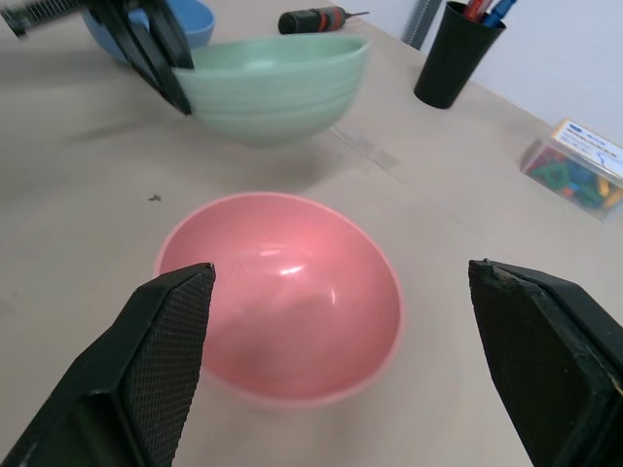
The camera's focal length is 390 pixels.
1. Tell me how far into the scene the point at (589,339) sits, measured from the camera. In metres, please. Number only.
0.062
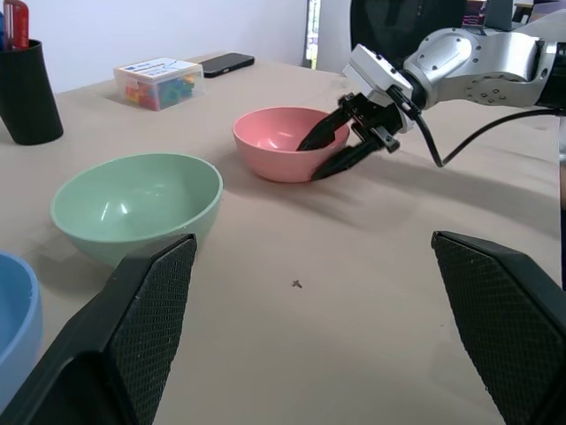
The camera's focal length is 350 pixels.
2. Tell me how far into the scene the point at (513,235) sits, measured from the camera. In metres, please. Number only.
0.313
